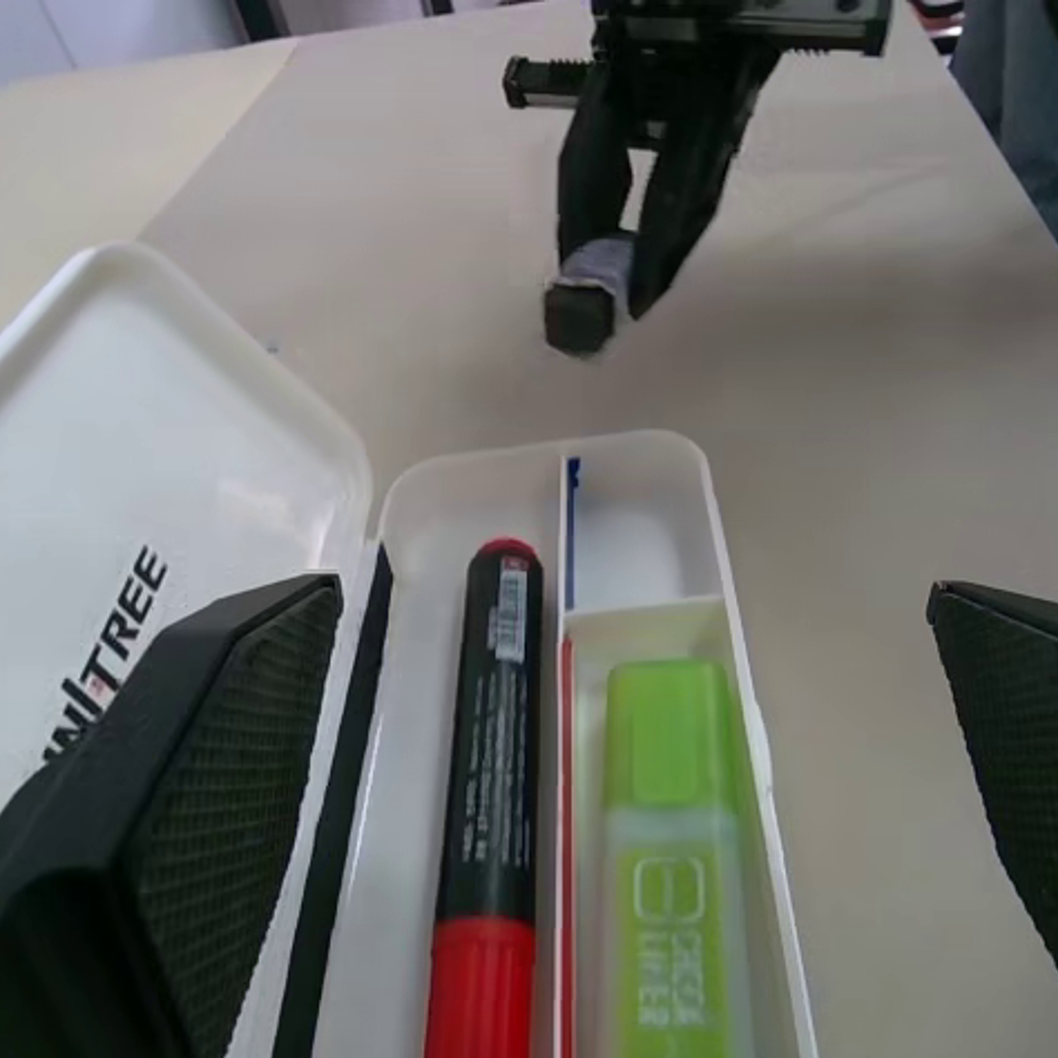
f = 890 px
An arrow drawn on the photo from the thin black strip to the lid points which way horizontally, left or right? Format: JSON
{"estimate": "right"}
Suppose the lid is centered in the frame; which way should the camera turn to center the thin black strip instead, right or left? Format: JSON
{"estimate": "left"}
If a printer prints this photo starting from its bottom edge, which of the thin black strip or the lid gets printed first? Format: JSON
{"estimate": "the thin black strip"}
